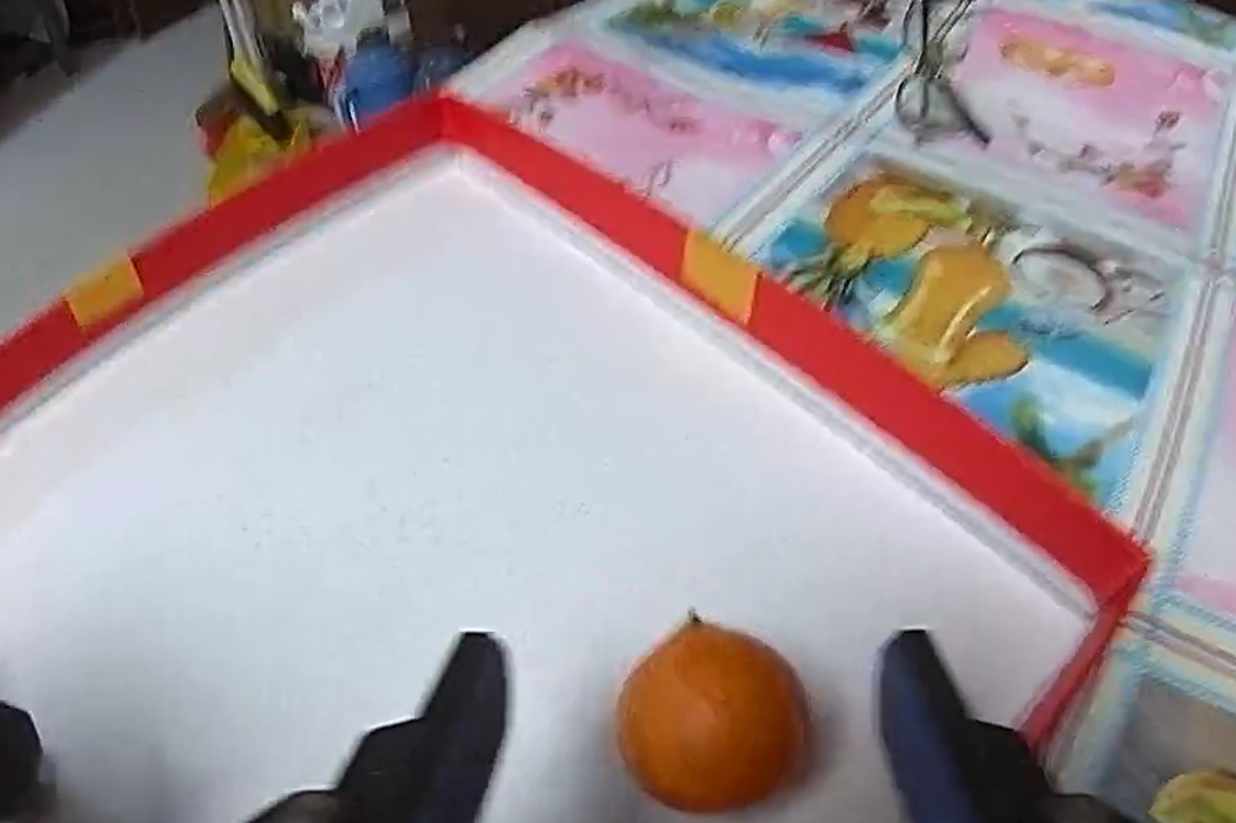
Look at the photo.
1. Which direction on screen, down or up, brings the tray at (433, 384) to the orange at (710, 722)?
down
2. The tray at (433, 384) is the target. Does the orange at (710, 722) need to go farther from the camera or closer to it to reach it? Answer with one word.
farther
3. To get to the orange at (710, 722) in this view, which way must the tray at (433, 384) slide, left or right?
right
